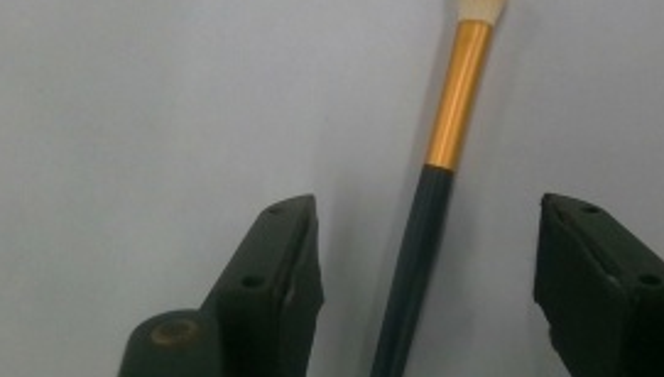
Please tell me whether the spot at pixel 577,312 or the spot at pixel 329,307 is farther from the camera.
The spot at pixel 329,307.

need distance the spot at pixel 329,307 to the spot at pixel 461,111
57 mm.

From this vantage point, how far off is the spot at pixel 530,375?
124 mm.

